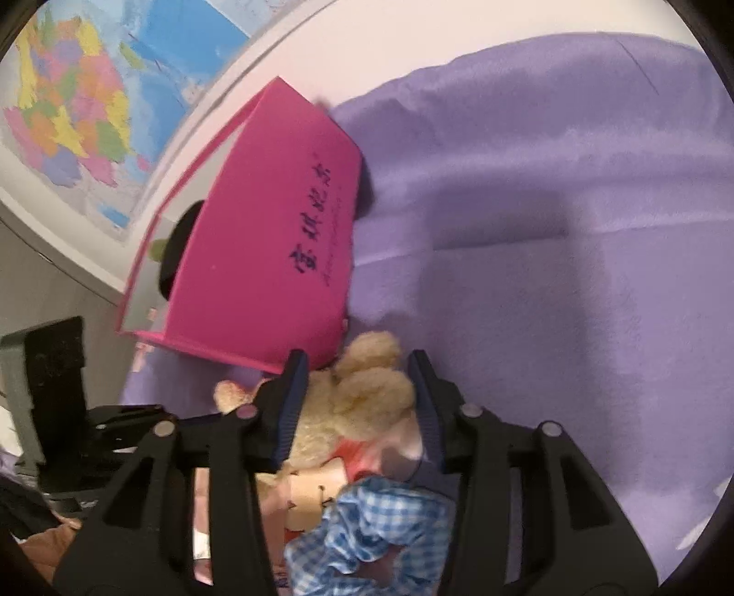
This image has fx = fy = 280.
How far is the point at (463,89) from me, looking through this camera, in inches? 5.3 in
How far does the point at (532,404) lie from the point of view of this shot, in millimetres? 85 mm
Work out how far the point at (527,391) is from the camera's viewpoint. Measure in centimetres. 8.9 cm
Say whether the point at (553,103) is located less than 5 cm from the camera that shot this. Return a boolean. False
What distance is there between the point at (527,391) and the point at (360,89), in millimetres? 222 mm
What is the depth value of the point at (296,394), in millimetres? 92 mm
